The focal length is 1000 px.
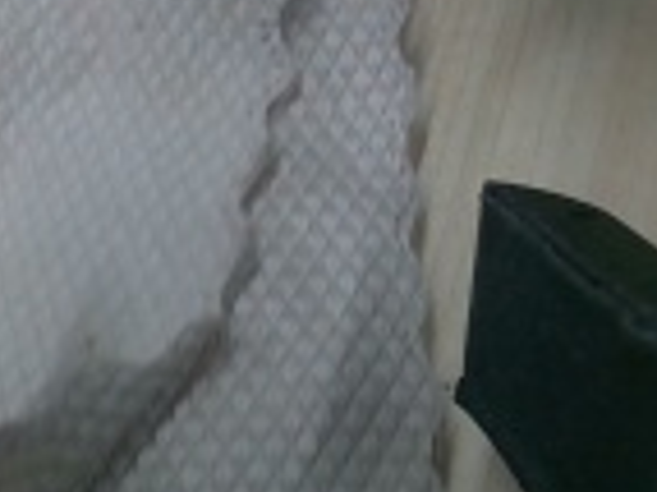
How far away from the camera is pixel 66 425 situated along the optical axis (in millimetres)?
120

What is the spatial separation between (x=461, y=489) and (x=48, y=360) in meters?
0.053

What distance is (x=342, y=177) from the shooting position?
0.459ft

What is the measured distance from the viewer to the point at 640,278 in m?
0.085

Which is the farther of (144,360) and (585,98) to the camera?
(585,98)

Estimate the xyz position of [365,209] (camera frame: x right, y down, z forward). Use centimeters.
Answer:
(0.4, -0.5, 13.9)

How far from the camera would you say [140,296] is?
127 millimetres

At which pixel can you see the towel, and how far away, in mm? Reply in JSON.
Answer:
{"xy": [172, 163], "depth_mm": 134}

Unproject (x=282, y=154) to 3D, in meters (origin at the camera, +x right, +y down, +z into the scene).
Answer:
(-0.007, -0.013, 0.142)

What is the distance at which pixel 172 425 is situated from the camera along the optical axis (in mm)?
124

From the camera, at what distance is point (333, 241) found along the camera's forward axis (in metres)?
0.137

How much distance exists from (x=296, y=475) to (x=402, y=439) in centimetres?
1.4

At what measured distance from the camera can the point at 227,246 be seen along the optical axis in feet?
0.424

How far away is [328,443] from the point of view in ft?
0.412

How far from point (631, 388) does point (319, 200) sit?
0.216 ft

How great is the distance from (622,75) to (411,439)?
5.9cm
